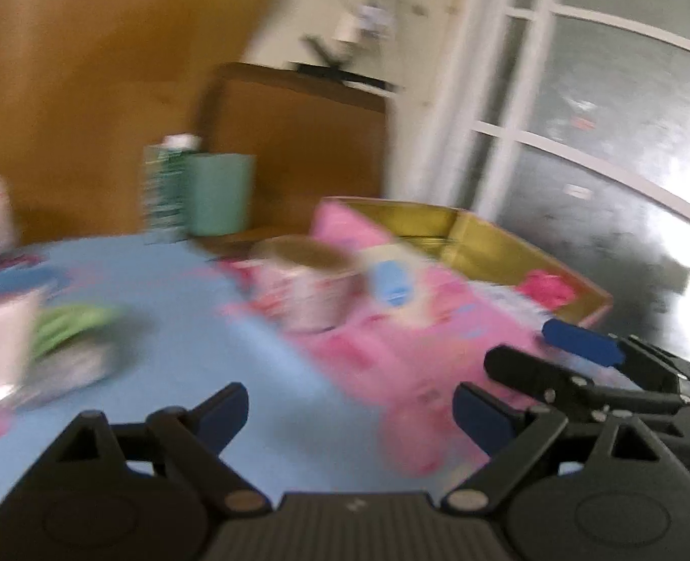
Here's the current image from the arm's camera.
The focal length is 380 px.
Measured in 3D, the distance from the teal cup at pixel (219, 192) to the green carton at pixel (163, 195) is 7.0 cm.
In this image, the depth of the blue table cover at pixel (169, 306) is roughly 28.9 cm.
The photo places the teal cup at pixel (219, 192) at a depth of 43.5 cm.
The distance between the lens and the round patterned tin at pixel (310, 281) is 28.3 cm.
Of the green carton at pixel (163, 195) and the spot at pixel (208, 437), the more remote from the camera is the green carton at pixel (163, 195).
